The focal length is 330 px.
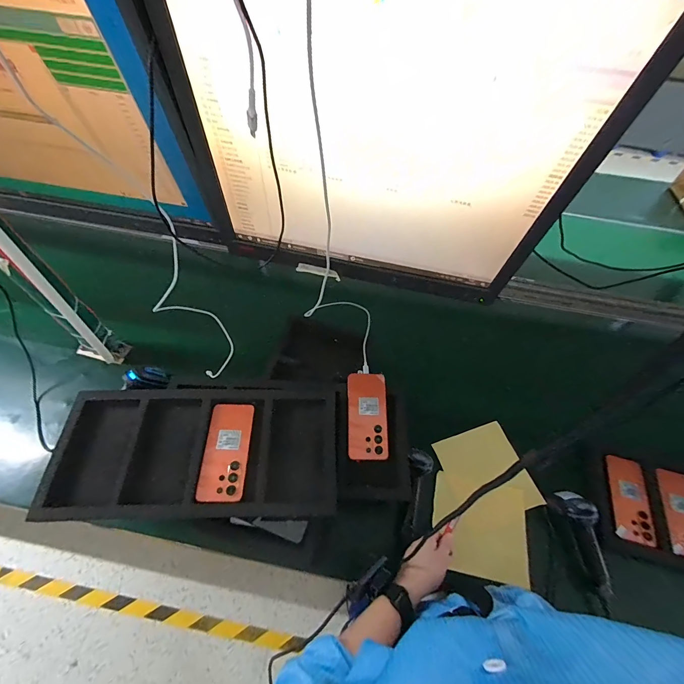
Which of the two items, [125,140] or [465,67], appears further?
[125,140]

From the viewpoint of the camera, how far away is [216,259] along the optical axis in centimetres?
72.2

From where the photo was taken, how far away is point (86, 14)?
0.257m

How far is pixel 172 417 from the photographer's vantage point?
0.604m

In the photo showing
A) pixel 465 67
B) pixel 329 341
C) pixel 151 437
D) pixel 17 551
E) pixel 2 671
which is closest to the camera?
pixel 465 67

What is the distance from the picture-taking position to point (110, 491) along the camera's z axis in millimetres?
555

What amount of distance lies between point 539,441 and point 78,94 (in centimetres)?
97.3

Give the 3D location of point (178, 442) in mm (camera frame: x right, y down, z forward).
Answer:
(-291, 179, 590)

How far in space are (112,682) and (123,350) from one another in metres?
1.065

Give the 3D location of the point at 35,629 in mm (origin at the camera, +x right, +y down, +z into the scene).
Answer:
(-1023, 957, 1105)

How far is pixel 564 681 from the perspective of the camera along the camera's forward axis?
26.6 centimetres

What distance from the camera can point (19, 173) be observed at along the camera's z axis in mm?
415

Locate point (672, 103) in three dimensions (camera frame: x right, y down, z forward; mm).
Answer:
(315, -227, 316)

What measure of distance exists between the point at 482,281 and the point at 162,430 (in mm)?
578

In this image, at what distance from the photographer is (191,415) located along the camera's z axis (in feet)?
2.013

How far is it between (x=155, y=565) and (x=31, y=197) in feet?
4.190

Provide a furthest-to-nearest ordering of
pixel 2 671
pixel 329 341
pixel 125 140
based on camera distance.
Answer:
pixel 2 671 → pixel 329 341 → pixel 125 140

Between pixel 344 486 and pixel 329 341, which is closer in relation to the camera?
pixel 344 486

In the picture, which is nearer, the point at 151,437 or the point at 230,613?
the point at 151,437

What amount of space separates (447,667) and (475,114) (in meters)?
0.504

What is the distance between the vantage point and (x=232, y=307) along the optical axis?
743 millimetres

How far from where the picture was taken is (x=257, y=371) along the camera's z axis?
0.753m

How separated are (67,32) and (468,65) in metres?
0.329
